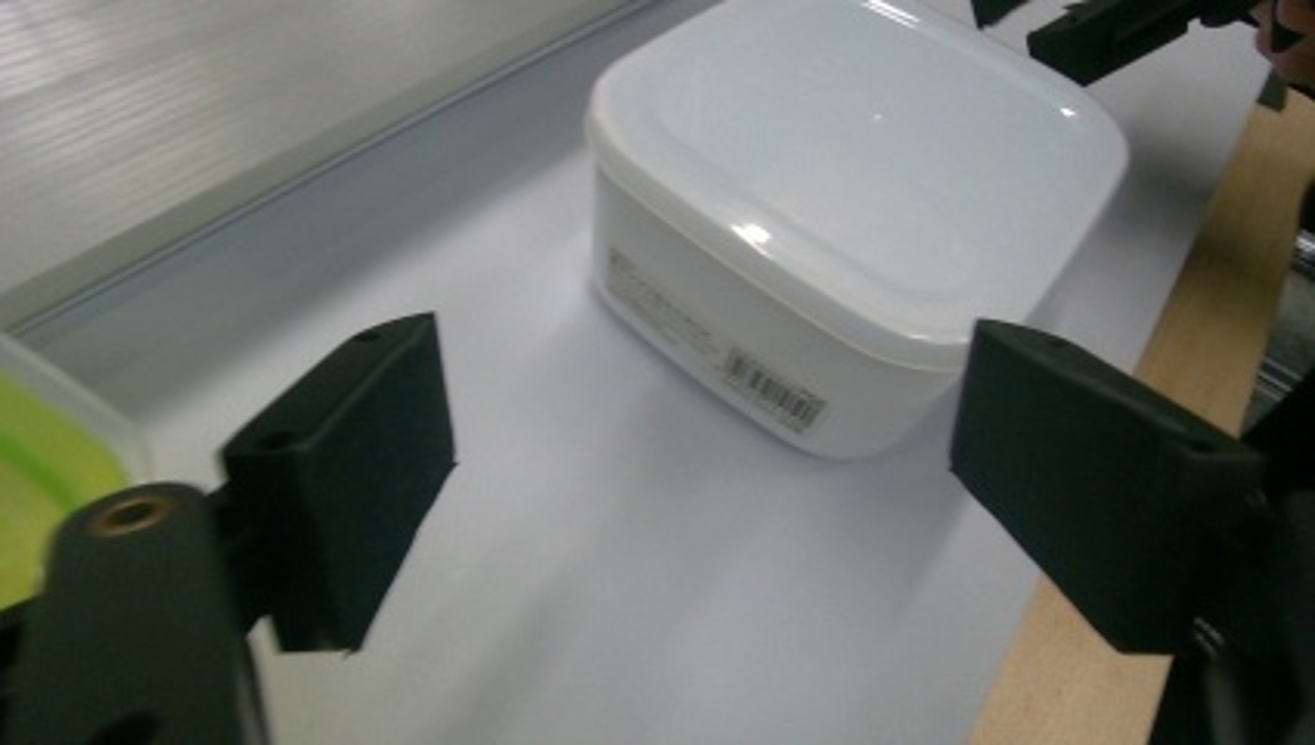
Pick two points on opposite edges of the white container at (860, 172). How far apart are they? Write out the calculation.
True size ≈ 10.8 cm
Edge pixels: (625, 59), (1012, 318)
Size in pixels = √((1012 − 625)² + (318 − 59)²) = 466 px
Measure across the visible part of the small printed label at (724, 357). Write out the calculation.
True size ≈ 6.8 cm
Edge pixels: (609, 273), (815, 423)
Size in pixels = √((815 − 609)² + (423 − 273)²) = 255 px
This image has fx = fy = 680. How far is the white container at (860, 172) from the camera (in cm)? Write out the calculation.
Distance = focal length × true size ÷ size in pixels = 680 × 10.8 ÷ 466 = 15.8 cm
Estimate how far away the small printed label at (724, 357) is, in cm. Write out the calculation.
Distance = focal length × true size ÷ size in pixels = 680 × 6.8 ÷ 255 = 18.1 cm
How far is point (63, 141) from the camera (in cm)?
18.8
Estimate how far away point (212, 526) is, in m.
0.066
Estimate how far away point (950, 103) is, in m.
0.178
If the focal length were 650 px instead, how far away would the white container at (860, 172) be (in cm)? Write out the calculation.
Distance = focal length × true size ÷ size in pixels = 650 × 10.8 ÷ 466 = 15.1 cm
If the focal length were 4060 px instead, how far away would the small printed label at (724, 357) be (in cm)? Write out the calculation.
Distance = focal length × true size ÷ size in pixels = 4060 × 6.8 ÷ 255 = 108.3 cm
